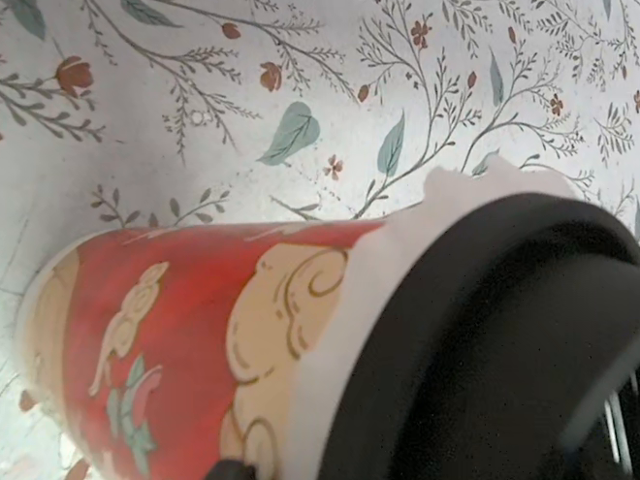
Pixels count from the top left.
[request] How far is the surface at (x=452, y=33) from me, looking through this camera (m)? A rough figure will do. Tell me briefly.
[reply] Its depth is about 0.31 m.
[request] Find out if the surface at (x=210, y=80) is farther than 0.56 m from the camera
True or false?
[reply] False.
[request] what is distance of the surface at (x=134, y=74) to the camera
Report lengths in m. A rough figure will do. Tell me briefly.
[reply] Close to 0.23 m.
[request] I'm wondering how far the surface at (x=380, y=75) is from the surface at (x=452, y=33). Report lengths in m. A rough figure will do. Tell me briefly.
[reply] Approximately 0.05 m.
